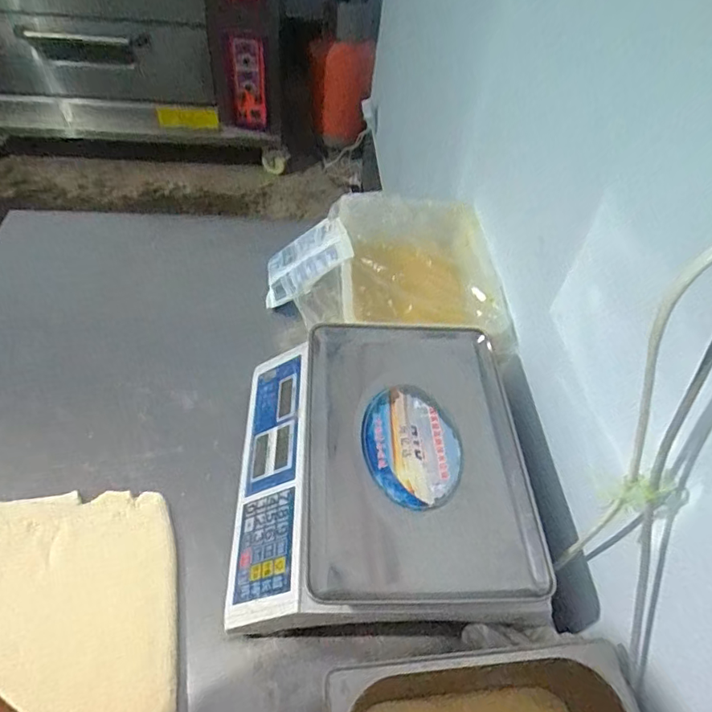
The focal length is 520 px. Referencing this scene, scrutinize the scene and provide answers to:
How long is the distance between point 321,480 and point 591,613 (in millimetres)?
314

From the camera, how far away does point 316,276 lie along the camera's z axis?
815 millimetres

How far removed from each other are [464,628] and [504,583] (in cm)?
8.3

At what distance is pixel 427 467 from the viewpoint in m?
0.57

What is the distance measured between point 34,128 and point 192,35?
0.87 metres

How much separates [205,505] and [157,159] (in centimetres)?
230.5

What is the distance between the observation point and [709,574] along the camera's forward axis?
38.9cm

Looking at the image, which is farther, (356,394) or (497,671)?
(356,394)

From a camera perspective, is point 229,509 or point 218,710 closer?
point 218,710

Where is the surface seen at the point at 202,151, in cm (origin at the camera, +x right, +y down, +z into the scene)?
(-72.8, -96.8, 246.2)

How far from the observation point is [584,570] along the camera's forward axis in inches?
21.80

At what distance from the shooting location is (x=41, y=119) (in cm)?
232.1

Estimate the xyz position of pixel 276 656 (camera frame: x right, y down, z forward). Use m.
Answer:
(-0.082, 0.310, 0.536)

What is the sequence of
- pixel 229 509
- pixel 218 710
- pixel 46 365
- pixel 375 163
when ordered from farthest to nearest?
pixel 375 163 > pixel 46 365 > pixel 229 509 > pixel 218 710

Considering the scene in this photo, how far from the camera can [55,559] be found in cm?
55.9

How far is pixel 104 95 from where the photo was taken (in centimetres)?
229.2

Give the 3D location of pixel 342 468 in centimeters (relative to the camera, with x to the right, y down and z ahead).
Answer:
(-1.4, 12.1, 55.9)

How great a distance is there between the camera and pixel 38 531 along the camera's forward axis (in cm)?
58.4

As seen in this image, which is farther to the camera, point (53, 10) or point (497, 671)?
point (53, 10)

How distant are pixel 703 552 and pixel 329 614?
316mm

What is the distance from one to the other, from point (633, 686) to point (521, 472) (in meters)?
0.21

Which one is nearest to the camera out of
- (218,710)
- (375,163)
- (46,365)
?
(218,710)

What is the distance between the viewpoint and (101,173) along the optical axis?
8.038 ft
